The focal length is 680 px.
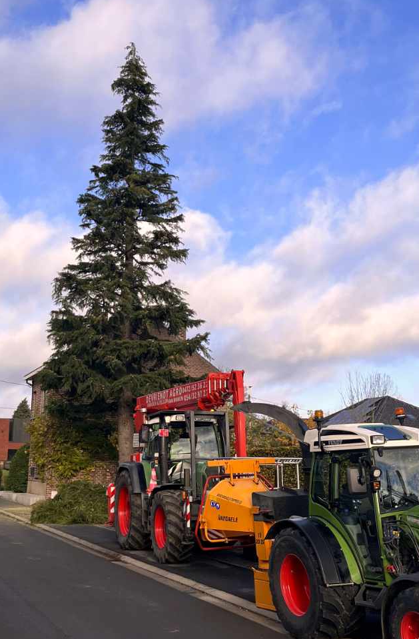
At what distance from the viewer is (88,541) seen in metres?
15.5

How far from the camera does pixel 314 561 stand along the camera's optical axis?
659 centimetres

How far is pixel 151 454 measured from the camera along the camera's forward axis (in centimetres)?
1417

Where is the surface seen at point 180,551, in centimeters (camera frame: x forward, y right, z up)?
(1165, -50, -404)

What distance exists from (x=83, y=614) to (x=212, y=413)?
5674mm

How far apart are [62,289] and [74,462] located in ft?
23.1

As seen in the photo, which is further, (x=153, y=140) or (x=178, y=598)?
(x=153, y=140)

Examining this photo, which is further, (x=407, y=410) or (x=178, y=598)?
(x=407, y=410)

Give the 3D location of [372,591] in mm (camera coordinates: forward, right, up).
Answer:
(6331, 1553, -2587)

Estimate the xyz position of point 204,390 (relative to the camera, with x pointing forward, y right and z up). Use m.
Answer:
(12.84, -0.09, -1.36)

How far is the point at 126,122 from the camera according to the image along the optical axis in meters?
25.4

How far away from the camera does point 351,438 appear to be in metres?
6.69

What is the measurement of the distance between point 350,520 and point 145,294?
18228mm

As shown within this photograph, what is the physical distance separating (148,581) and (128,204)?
55.1 feet

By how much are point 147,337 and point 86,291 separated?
279 centimetres

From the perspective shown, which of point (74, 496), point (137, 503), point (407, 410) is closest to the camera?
point (137, 503)

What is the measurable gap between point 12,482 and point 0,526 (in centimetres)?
1641

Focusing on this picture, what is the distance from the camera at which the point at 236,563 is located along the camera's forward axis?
12033mm

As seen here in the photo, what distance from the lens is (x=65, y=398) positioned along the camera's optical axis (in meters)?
25.4

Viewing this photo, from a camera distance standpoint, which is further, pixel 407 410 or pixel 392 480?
pixel 407 410

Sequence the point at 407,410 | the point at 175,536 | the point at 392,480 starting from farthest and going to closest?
1. the point at 407,410
2. the point at 175,536
3. the point at 392,480

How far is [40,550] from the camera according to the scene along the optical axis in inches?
557

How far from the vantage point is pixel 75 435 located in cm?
2654
